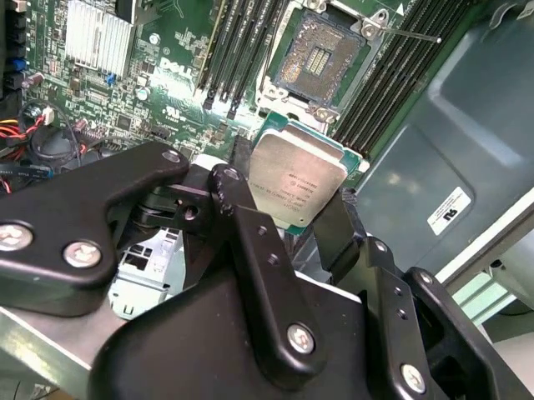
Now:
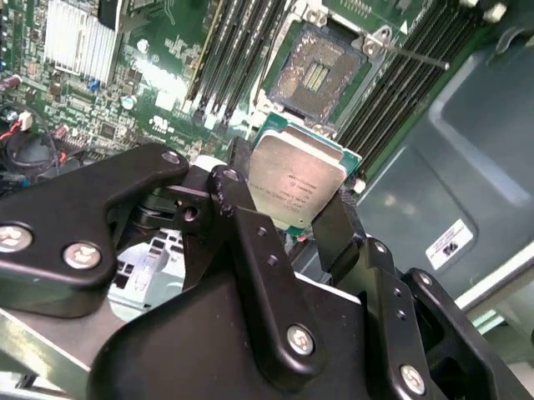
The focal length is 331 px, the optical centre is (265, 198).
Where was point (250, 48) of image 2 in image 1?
[255, 37]
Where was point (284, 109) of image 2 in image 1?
[289, 94]
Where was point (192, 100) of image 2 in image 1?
[202, 89]
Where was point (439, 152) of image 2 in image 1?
[438, 127]
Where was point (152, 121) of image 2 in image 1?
[165, 111]
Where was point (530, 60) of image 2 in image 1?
[521, 32]
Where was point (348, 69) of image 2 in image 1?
[348, 52]
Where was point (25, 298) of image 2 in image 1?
on the gripper
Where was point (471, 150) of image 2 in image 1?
[467, 122]
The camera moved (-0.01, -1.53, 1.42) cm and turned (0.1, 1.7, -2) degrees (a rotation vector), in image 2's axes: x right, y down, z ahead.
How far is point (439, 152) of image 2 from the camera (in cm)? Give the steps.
In image 1: (438, 127)
Lens distortion: small
Without the rotation = (438, 127) rotated by (-0.1, -1.7, 2) degrees = (428, 134)
Parallax in y = 134 - 152 = -18 px
Pixels from centre = 134 - 198 = -64 px
Depth = (focal length · move down - pixels from centre · move ahead) / parallax = (331 · (-1.53) - (-64) · 1.42) / (-18) = (-506.43 - (-90.88)) / (-18) = -415.55 / (-18) = 23.1 cm
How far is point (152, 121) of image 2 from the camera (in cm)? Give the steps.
In image 1: (165, 111)
Lens distortion: small
Without the rotation = (165, 111) rotated by (-0.1, -1.7, 2) degrees = (157, 107)
Parallax in y = 107 - 121 = -14 px
Pixels from centre = 107 - 198 = -91 px
Depth = (focal length · move down - pixels from centre · move ahead) / parallax = (331 · (-1.53) - (-91) · 1.42) / (-14) = (-506.43 - (-129.22)) / (-14) = -377.21 / (-14) = 26.9 cm
